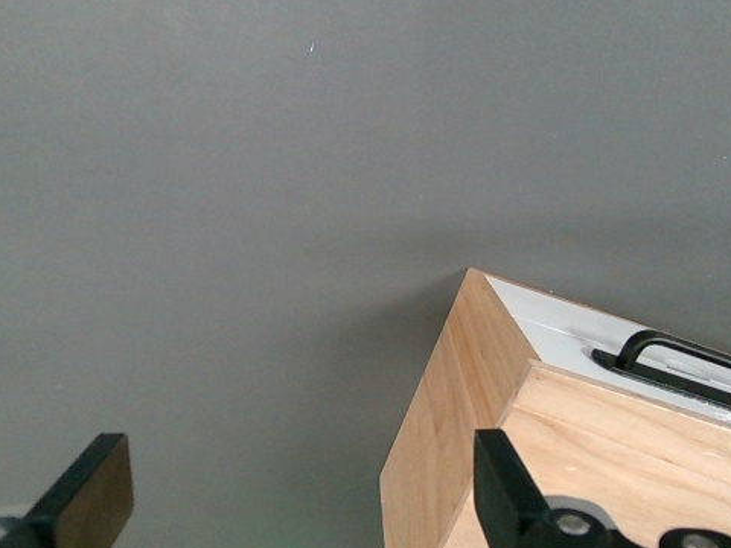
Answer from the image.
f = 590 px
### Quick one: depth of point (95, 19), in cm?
Around 50.5cm.

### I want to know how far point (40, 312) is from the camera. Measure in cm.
Maybe 59.4cm.

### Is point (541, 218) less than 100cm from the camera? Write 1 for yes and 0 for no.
1

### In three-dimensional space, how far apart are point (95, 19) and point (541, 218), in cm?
That's roughly 45.1cm.

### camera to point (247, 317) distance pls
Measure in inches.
It's about 23.6in away.

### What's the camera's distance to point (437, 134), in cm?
54.6cm from the camera.

